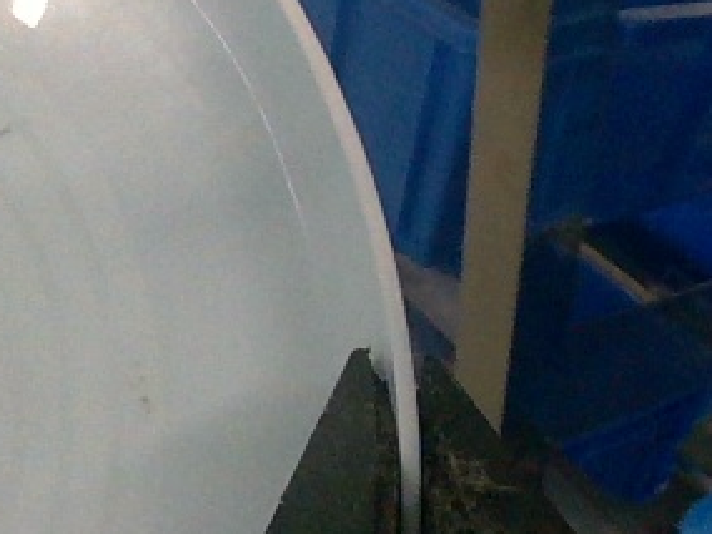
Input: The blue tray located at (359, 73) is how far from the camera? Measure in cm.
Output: That's 64.0cm.
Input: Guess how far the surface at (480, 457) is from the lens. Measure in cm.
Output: The surface at (480, 457) sits about 8.3cm away.
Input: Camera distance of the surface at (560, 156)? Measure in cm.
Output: I'd say 42.3cm.
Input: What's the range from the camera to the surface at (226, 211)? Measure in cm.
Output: That's 10.5cm.
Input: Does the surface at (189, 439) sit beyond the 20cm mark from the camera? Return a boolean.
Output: False
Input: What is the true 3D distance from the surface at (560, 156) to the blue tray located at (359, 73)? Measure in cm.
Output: Around 24.5cm, point to point.
